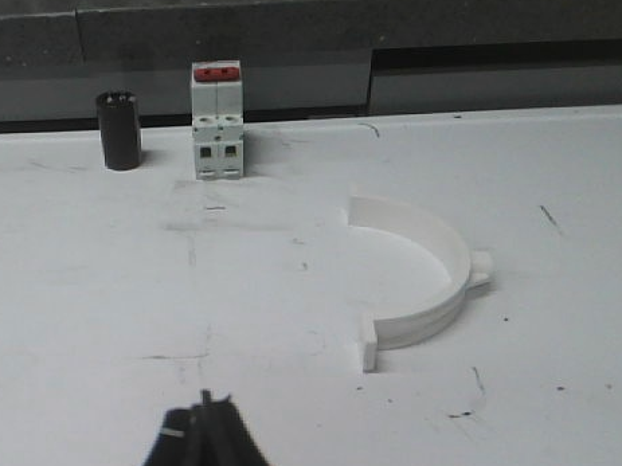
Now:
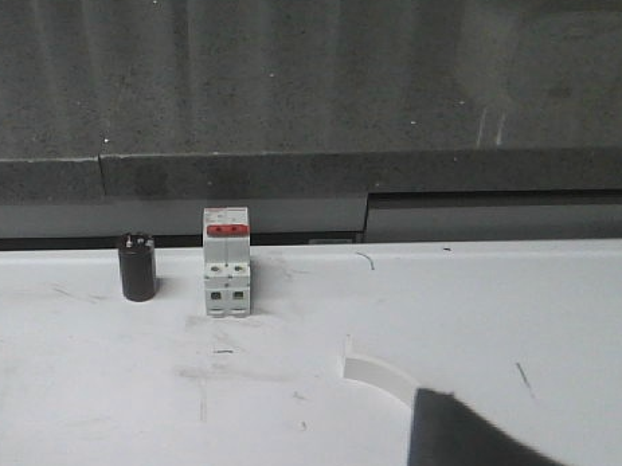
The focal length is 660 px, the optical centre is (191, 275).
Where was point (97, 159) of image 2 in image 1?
[74, 14]
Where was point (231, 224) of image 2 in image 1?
[221, 67]
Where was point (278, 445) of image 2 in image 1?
[276, 283]
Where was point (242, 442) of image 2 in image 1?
[235, 282]
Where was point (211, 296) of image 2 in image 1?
[201, 153]
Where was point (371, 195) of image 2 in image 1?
[375, 54]
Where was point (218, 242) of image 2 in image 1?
[207, 89]
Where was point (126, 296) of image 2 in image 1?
[108, 165]
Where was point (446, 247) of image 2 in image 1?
[457, 116]
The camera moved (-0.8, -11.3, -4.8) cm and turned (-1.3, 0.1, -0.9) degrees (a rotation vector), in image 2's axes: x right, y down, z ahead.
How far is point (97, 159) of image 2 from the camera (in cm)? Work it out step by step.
Same point in image 1: (74, 14)
Lens distortion: small
Corrected for the turn = (74, 14) rotated by (1.3, -0.1, 0.9) degrees = (76, -5)
Disparity in y = -5 − 159 = -164 px
Pixels from centre = -5 − 275 = -280 px
Depth = (focal length × move down − pixels from centre × move ahead) / disparity = (660 × (-11.3) − (-280) × (-4.8)) / (-164) = (-7458 − 1344) / (-164) = -8802 / (-164) = 53.7 cm
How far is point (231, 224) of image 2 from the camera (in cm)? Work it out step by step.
Same point in image 1: (221, 67)
Lens distortion: small
Corrected for the turn = (221, 67) rotated by (1.3, -0.1, 0.9) degrees = (223, 51)
Disparity in y = 51 − 224 = -173 px
Pixels from centre = 51 − 275 = -224 px
Depth = (focal length × move down − pixels from centre × move ahead) / disparity = (660 × (-11.3) − (-224) × (-4.8)) / (-173) = (-7458 − 1075.2) / (-173) = -8533.2 / (-173) = 49.3 cm
